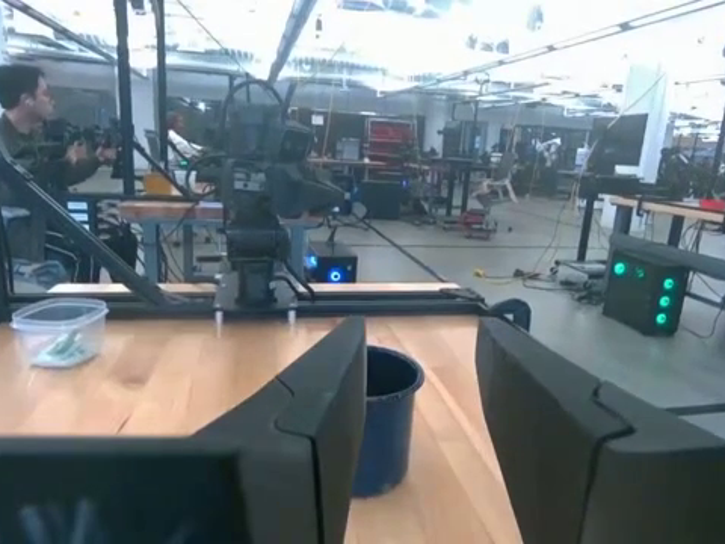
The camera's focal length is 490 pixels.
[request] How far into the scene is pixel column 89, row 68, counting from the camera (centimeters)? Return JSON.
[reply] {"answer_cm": 408}
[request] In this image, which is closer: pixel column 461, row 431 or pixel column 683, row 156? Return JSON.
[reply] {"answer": "pixel column 461, row 431"}
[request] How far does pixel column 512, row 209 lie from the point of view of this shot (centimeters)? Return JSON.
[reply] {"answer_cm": 559}
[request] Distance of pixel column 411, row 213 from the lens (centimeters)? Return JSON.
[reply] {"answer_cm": 554}
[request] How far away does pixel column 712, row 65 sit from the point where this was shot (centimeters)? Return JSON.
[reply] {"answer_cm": 402}
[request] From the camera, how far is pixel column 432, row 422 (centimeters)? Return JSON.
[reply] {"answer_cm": 49}
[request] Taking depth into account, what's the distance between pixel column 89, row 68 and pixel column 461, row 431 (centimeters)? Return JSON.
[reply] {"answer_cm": 467}
